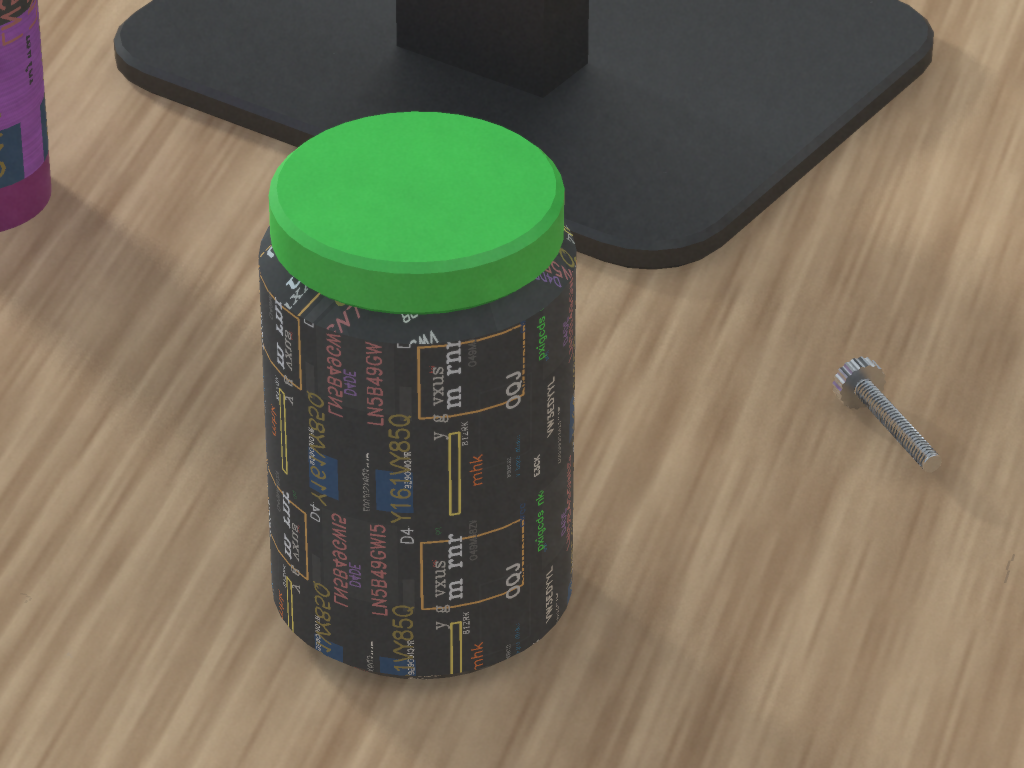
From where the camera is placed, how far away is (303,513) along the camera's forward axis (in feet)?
3.36

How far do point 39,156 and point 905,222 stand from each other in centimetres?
25.7

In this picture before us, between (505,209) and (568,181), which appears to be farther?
(568,181)

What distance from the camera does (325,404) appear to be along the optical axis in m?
1.00

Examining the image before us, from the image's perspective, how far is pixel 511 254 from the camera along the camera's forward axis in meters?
0.98

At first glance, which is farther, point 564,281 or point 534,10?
point 534,10

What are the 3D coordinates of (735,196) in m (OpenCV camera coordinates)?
(0.066, -0.055, 1.214)

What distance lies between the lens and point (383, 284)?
97.5 cm

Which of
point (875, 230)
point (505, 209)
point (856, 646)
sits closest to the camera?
point (505, 209)

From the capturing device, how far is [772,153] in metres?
1.23

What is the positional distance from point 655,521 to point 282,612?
10.9 cm

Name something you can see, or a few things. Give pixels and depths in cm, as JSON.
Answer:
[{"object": "jar", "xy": [419, 393], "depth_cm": 98.8}]

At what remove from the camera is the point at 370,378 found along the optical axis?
0.99 metres

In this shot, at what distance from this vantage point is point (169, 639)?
1.06 m

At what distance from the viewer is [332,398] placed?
99.6cm

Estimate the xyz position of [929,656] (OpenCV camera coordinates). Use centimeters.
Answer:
(10.7, 7.0, 105.5)

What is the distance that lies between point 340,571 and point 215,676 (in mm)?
48

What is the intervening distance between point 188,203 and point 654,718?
10.73 inches
